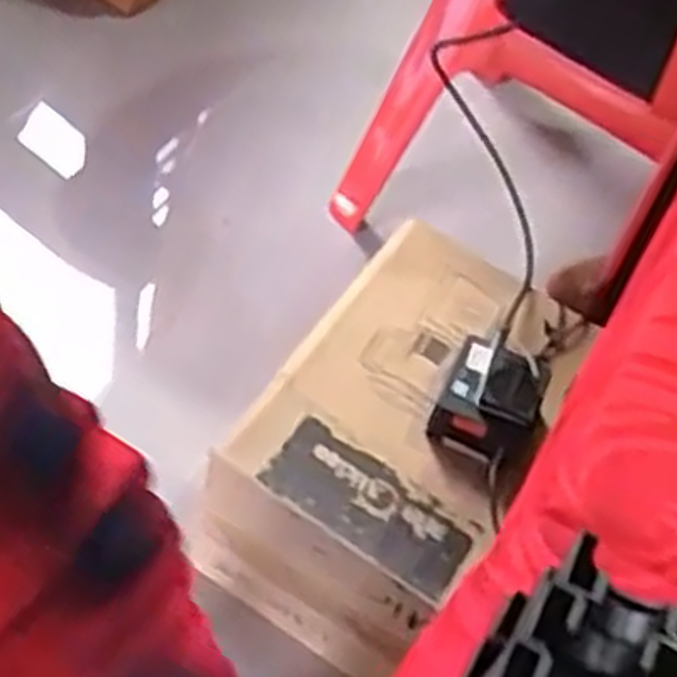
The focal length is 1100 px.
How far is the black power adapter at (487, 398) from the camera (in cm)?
86.4
